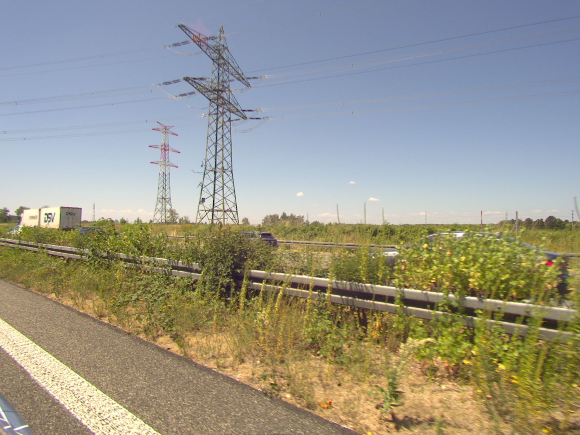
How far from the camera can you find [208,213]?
65.0m

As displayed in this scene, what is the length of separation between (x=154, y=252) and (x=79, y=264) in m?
4.16

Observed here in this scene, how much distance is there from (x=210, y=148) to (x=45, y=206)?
92.5 feet

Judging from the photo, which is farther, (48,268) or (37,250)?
(37,250)

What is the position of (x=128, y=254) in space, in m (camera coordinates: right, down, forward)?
(-3.82, 0.85, 8.42)

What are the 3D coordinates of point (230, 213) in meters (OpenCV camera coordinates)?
(-11.07, -0.70, 66.77)

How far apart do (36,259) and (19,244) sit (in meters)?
3.83

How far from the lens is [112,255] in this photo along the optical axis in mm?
8268

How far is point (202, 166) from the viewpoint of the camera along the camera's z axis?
66.6 m

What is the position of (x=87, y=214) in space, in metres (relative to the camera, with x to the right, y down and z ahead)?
(-25.79, -0.37, 45.21)

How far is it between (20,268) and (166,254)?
632 cm

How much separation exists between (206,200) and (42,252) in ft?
179

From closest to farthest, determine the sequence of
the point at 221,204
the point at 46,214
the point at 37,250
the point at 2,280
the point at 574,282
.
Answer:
the point at 574,282
the point at 2,280
the point at 37,250
the point at 46,214
the point at 221,204

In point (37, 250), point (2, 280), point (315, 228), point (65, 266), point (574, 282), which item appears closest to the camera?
point (574, 282)

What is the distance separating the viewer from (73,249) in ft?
33.4

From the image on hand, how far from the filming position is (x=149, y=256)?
7778 millimetres

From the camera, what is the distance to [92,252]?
346 inches

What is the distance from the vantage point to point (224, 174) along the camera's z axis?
69.6 m

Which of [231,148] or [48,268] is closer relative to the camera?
[48,268]

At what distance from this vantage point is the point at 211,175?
6930cm

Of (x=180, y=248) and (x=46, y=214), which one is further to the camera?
(x=46, y=214)

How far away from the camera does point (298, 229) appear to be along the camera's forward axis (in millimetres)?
34522

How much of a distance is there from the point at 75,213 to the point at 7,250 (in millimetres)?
33132
